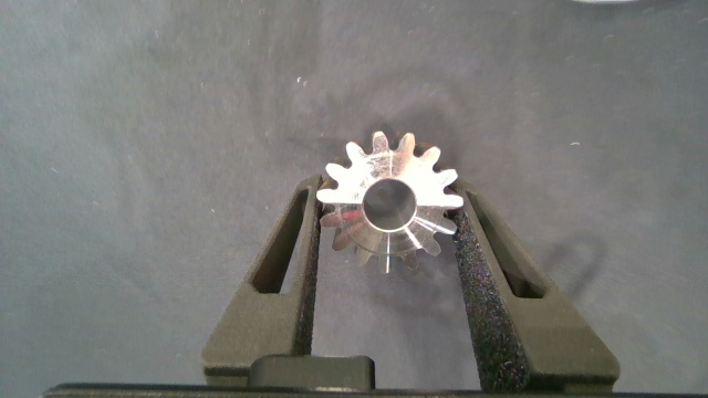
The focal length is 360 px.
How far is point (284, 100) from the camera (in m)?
0.163
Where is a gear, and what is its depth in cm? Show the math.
Position in the image: (379, 216)
Endpoints: (326, 166), (451, 234)
Apparent size = √((451 - 326)² + (234 - 166)²) = 142 px
True size ≈ 4.2 cm
Distance = focal length × true size / apparent size = 360 × 4.2 / 142 = 10.6 cm
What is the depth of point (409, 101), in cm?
16.2
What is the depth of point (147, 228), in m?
0.176
